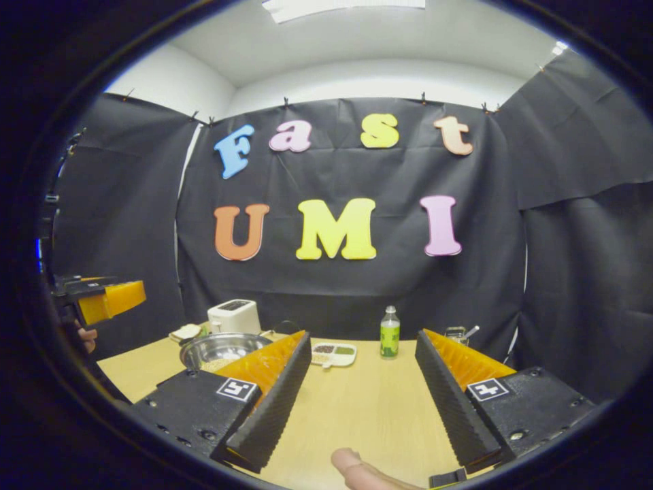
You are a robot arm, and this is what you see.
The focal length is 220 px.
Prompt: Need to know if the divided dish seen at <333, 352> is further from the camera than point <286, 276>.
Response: No

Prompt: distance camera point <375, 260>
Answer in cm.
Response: Around 91.7 centimeters

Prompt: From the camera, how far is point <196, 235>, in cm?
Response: Around 104.3 centimeters

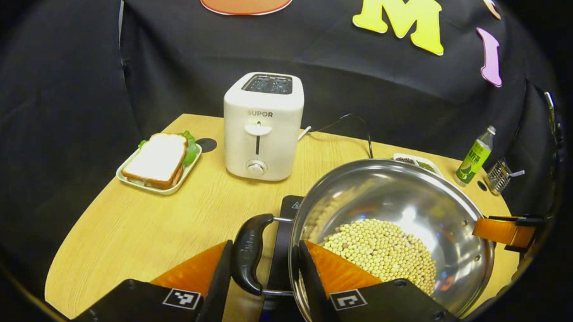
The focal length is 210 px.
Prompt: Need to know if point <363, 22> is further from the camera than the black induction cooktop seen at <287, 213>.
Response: Yes

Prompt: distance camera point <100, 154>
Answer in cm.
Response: Around 40.0 centimeters

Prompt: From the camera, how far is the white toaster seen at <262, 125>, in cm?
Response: Around 25.3 centimeters

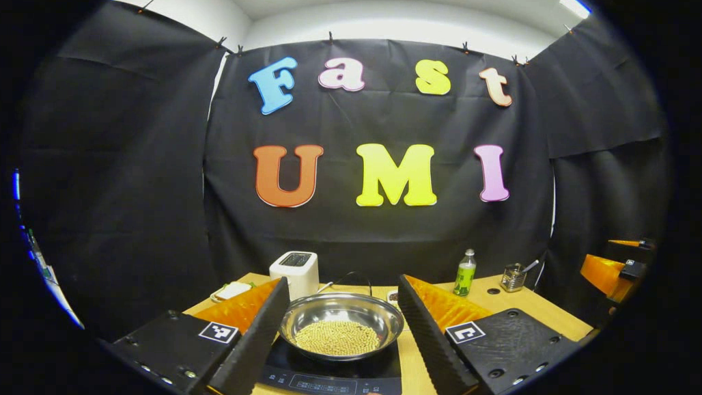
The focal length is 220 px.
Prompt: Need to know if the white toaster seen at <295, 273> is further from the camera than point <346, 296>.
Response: Yes

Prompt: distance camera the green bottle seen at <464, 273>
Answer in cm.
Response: Around 55.9 centimeters

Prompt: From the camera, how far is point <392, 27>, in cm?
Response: Around 89.2 centimeters

